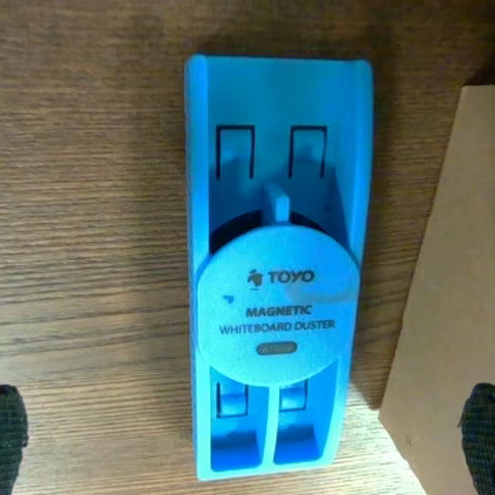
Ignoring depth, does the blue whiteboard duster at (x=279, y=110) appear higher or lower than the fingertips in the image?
Higher.

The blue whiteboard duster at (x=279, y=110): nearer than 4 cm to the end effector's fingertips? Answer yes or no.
No.

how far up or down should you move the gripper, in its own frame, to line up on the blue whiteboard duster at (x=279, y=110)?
Up by 5.1 cm.

